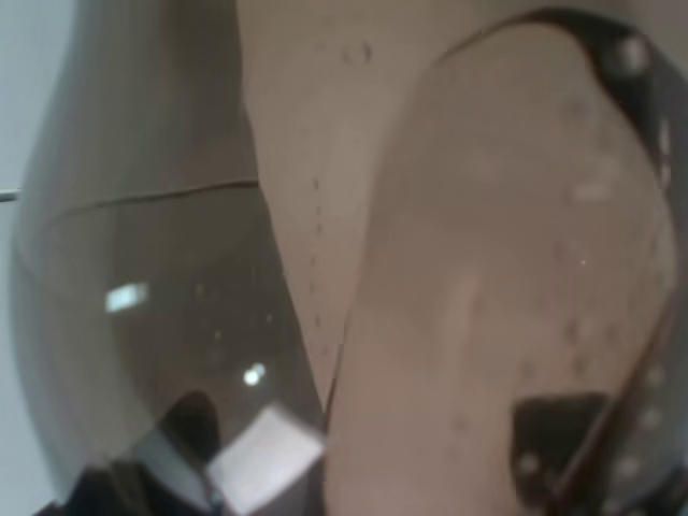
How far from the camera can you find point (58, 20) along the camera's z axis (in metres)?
0.475

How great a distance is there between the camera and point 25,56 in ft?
1.512

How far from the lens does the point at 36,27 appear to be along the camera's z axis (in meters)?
0.467

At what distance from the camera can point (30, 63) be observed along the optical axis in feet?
1.515

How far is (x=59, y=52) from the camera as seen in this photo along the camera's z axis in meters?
0.470
